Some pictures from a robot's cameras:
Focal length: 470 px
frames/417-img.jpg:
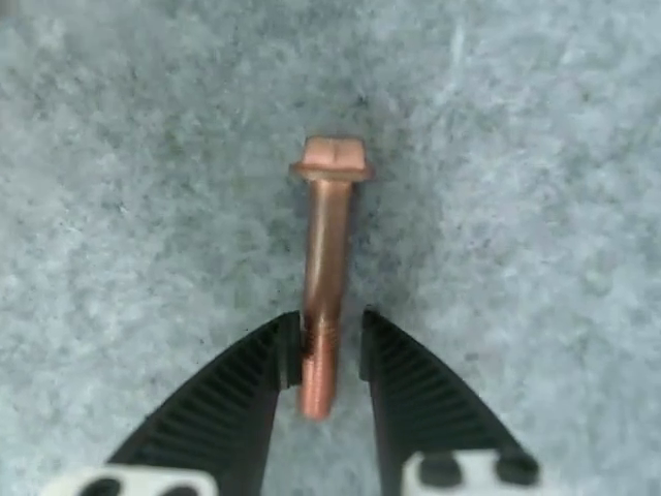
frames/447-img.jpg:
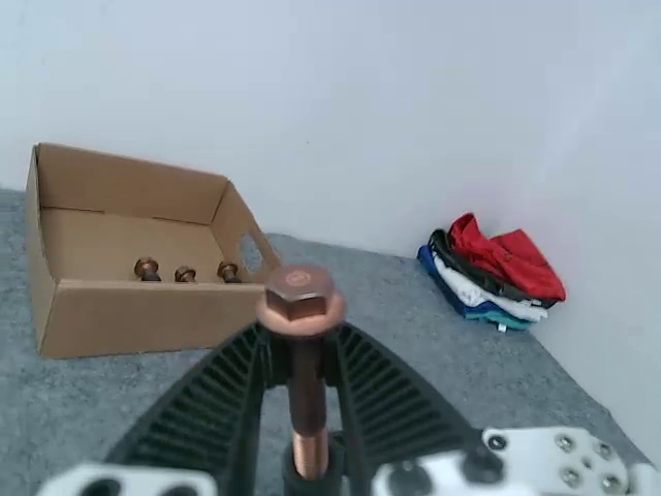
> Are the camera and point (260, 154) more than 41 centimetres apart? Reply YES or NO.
YES
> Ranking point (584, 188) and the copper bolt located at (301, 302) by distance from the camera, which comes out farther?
point (584, 188)
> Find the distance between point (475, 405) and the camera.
about 51 centimetres
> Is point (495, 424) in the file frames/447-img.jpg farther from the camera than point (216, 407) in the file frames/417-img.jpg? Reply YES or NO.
YES
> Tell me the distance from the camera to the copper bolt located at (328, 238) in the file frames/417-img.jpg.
about 11 centimetres
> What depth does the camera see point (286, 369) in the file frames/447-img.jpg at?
about 12 centimetres
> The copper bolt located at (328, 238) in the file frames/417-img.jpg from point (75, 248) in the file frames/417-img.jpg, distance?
about 7 centimetres
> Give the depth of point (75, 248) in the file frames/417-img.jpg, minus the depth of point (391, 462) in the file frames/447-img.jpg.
5 centimetres
